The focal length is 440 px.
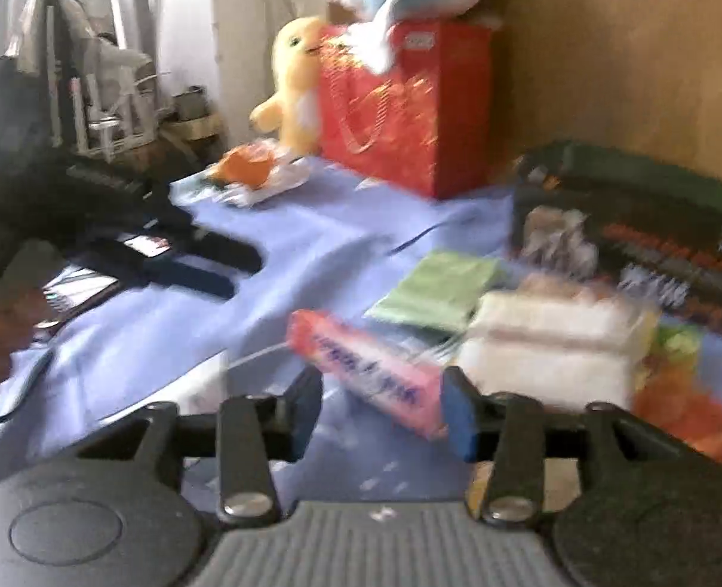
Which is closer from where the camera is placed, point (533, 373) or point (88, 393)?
point (533, 373)

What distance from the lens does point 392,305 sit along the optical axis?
265 millimetres

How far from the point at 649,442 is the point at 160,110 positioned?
2.934ft

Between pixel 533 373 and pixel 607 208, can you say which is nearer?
pixel 533 373

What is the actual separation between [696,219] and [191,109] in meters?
0.780

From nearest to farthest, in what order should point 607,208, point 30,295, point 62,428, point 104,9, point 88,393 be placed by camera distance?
point 30,295 < point 62,428 < point 88,393 < point 607,208 < point 104,9

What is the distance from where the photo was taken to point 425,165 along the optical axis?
17.87 inches

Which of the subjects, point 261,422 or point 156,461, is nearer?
point 156,461

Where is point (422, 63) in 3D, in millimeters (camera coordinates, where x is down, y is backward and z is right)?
(-230, -402, 60)

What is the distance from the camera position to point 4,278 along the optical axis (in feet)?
0.549

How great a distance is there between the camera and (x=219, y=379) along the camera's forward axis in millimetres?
233

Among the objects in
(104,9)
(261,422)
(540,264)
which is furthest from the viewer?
(104,9)

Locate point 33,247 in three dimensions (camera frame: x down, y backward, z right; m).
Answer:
(-0.020, -0.178, -0.164)

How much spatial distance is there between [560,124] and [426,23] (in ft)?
0.612

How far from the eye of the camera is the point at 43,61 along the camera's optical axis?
0.551 meters

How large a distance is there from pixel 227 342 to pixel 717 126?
0.462m

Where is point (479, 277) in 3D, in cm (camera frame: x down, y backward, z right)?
(-1.0, -27.0, 7.3)

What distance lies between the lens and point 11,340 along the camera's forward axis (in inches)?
6.75

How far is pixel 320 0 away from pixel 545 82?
42.4cm

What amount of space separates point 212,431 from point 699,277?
28.8 cm

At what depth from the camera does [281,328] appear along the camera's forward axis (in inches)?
10.74

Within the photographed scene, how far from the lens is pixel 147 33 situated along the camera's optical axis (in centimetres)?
87.7

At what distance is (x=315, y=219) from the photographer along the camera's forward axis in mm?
421
